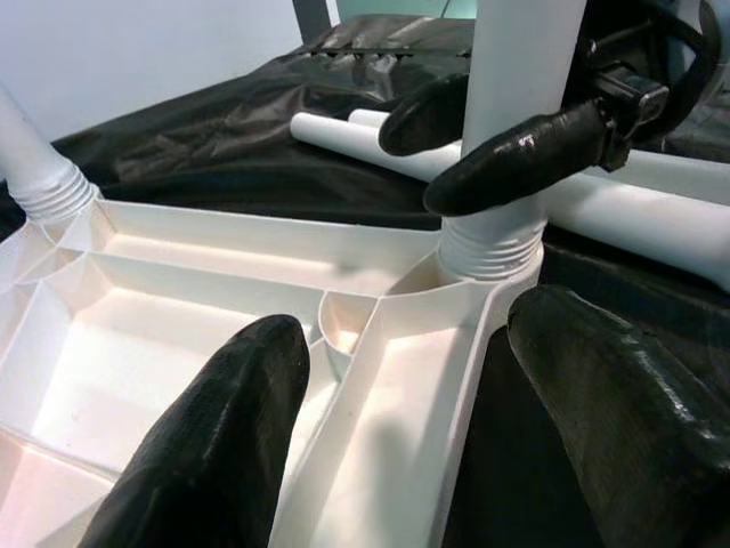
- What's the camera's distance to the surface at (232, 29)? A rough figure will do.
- About 0.62 meters
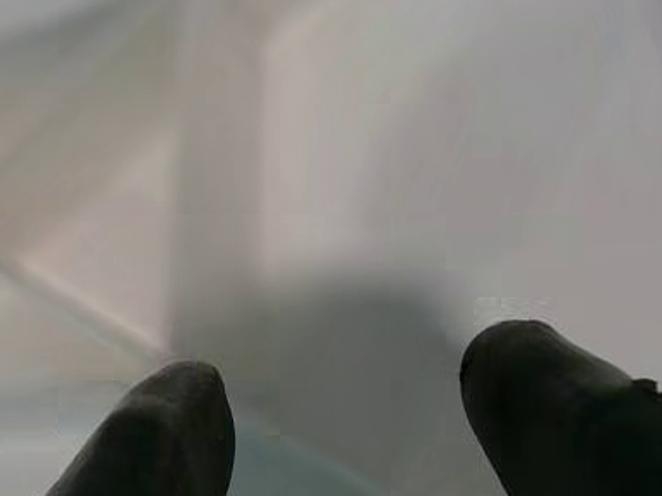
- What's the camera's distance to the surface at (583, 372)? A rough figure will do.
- About 0.08 meters
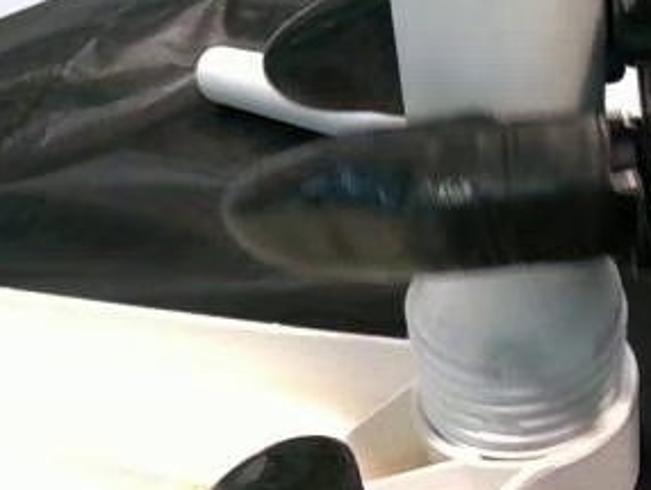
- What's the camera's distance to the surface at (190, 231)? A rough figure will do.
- About 0.32 meters
